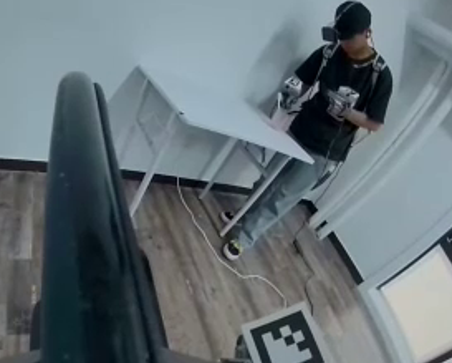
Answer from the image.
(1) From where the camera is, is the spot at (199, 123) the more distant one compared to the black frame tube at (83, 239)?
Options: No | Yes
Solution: Yes
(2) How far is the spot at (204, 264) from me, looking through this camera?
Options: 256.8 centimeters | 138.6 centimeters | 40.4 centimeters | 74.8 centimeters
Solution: 138.6 centimeters
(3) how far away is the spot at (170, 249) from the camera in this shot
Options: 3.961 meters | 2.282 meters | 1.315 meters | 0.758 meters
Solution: 1.315 meters
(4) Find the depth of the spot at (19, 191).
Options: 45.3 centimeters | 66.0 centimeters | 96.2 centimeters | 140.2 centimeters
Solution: 96.2 centimeters
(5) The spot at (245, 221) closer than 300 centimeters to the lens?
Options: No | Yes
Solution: Yes
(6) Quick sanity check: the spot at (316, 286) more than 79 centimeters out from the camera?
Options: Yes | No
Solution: Yes
